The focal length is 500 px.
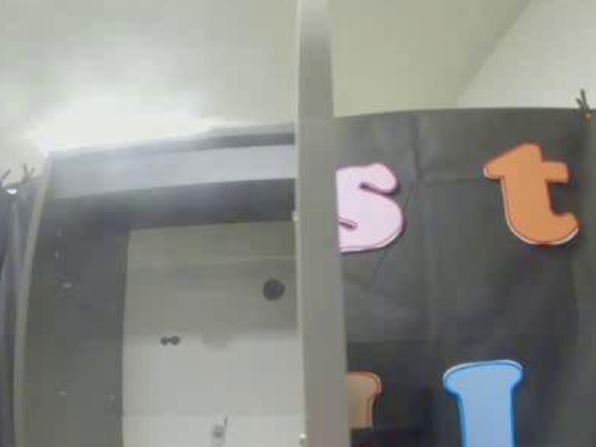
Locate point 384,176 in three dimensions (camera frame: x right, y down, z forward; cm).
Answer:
(19.4, -12.9, 113.3)

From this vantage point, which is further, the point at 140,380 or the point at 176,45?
the point at 176,45

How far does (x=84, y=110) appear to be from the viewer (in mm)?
2313

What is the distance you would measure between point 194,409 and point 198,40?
1868mm

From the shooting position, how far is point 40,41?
191.0 cm

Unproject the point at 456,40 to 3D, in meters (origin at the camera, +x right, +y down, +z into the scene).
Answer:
(0.723, -1.082, 2.250)

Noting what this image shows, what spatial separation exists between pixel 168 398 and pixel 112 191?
38.9cm

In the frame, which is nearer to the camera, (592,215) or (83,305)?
(83,305)

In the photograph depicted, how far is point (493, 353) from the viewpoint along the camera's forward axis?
0.89 m

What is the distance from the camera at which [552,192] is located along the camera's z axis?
1.03 m

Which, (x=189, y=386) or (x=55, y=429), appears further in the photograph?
(x=189, y=386)

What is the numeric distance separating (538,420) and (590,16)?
157.2cm

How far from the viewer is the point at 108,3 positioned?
180.7cm

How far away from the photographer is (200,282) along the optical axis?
2.741 feet

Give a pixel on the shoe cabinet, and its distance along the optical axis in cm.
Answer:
(64, 385), 58.1 cm

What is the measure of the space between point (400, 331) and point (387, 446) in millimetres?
263

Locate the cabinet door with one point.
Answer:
[316,276]

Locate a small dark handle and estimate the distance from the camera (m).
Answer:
(390, 435), 0.858 m

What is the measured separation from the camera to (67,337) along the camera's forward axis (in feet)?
2.02

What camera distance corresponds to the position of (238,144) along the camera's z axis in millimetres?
651
